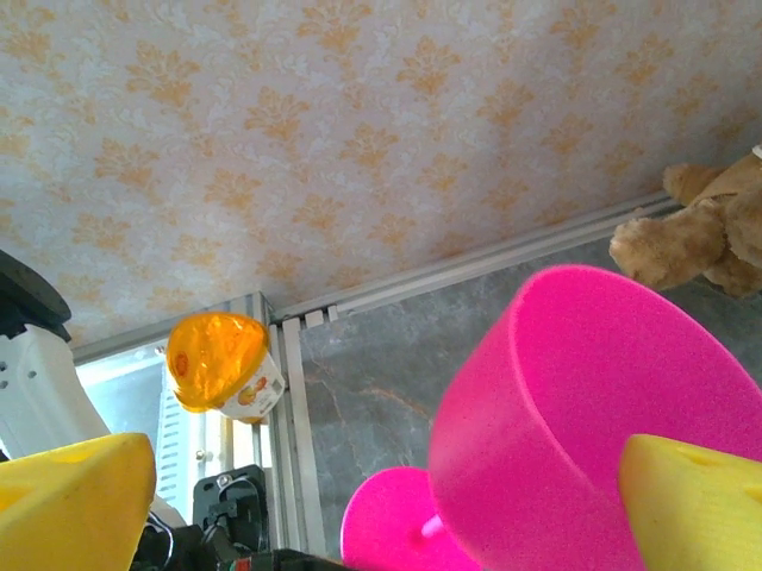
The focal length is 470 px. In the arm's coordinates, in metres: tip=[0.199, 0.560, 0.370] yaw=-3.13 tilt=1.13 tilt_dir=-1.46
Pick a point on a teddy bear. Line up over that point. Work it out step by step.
Teddy bear: pixel (701, 232)
Going straight down, the gripper lands at: (452, 558)
Offset right in the image: about 0.238 m
Offset up in the image: about 0.259 m
Image right, in the arm's axes = (cos(yaw), sin(yaw)) = (cos(-3.13), sin(-3.13)) = (-1.000, -0.012)
Image up, in the arm's axes = (-sin(yaw), cos(yaw)) = (0.012, -1.000)
Move = offset right * image right + offset up * image up = 0.238 * (-1.000, -0.012) + 0.259 * (0.012, -1.000) = (-0.235, -0.262) m
Target = tip + move = (0.199, 0.560) + (-0.235, -0.262) = (-0.036, 0.298) m
Distance to move = sqrt((-0.235)^2 + (-0.262)^2) = 0.352 m
Already lined up (within 0.02 m)? 0.352 >= 0.02, so no
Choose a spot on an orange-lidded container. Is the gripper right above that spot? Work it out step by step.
Orange-lidded container: pixel (222, 363)
Going straight down, the gripper lands at: (452, 558)
Offset right in the image: about -0.198 m
Offset up in the image: about 0.167 m
Image right, in the arm's axes = (cos(yaw), sin(yaw)) = (cos(-3.13), sin(-3.13)) = (-1.000, -0.012)
Image up, in the arm's axes = (-sin(yaw), cos(yaw)) = (0.012, -1.000)
Move = offset right * image right + offset up * image up = -0.198 * (-1.000, -0.012) + 0.167 * (0.012, -1.000) = (0.200, -0.165) m
Target = tip + move = (0.199, 0.560) + (0.200, -0.165) = (0.399, 0.395) m
Distance to move = sqrt(0.200^2 + (-0.165)^2) = 0.259 m
Lined up (within 0.02 m)? 0.259 >= 0.02, so no
